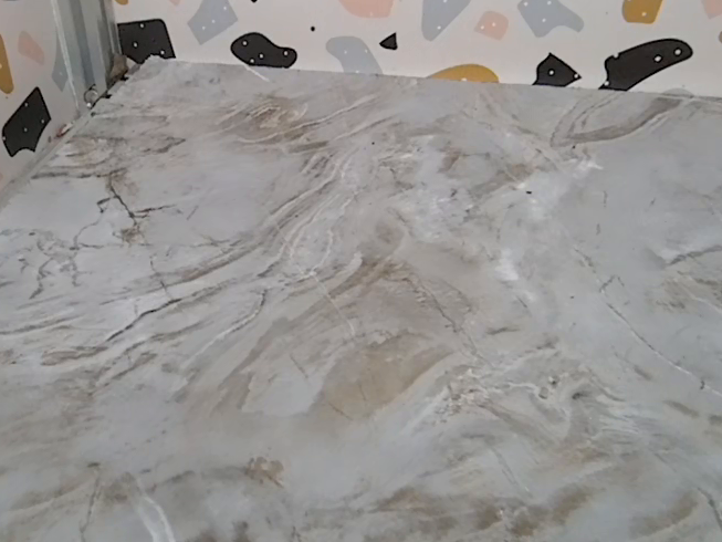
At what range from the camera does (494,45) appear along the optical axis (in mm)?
520

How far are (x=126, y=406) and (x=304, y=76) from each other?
0.293m

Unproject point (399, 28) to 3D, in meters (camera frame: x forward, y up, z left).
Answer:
(0.522, 0.154, -0.021)

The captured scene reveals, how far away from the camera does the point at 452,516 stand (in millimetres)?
247

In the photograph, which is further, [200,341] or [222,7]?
[222,7]

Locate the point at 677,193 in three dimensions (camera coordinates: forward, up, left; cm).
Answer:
(39.9, 3.5, -14.9)

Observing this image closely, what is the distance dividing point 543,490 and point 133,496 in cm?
13.5

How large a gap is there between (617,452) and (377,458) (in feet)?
0.262

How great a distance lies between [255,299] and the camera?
325 mm

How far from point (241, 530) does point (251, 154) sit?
23.6cm

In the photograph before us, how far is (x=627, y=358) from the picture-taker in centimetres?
30.7

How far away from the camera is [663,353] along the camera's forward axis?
1.014 ft

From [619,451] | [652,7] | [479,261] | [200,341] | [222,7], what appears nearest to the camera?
[619,451]

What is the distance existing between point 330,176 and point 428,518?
20.4 cm

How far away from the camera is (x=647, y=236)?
370 mm

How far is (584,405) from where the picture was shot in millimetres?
287

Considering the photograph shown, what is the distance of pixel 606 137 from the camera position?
0.441 meters

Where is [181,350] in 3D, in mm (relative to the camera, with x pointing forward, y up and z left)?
(298, -31, 76)

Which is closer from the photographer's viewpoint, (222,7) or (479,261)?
(479,261)

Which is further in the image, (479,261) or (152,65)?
(152,65)

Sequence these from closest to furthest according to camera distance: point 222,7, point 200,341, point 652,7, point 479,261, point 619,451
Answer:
point 619,451, point 200,341, point 479,261, point 652,7, point 222,7

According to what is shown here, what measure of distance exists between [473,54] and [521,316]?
0.834ft

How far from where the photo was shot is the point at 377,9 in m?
0.517
